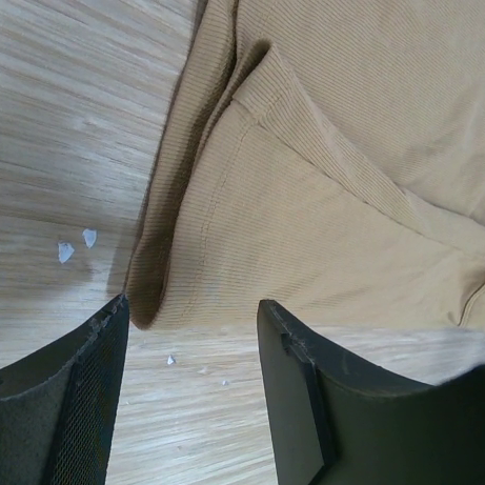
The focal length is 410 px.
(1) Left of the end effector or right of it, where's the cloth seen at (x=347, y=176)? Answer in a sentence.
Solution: To bring the tool in line with the cloth seen at (x=347, y=176), nudge it right.
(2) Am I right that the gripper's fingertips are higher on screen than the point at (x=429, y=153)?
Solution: No.
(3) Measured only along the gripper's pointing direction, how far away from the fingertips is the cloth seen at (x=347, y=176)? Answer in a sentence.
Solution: Counting only the direction the gripper points, the cloth seen at (x=347, y=176) is ahead of the jaw tips by 9.1 cm.
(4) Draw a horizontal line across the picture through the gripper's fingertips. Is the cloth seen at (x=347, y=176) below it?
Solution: No.
